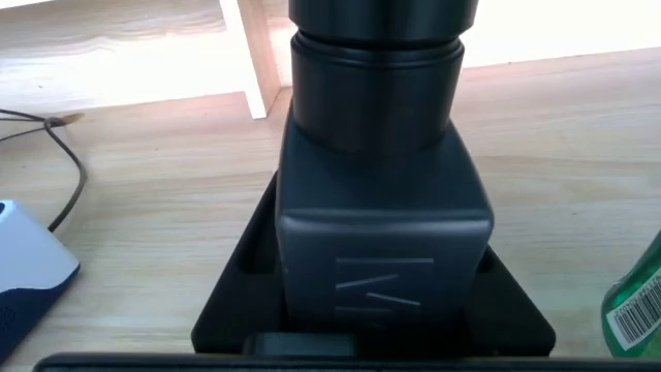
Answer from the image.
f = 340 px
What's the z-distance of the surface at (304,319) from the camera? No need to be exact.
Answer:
3 inches
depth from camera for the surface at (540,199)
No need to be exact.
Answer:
10 inches
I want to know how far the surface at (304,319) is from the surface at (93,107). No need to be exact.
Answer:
25 inches
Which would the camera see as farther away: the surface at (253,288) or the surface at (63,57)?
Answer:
the surface at (63,57)
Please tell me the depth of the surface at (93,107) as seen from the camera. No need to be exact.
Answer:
22 inches
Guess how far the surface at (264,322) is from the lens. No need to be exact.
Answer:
3 inches
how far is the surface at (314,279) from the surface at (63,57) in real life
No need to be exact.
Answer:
25 inches
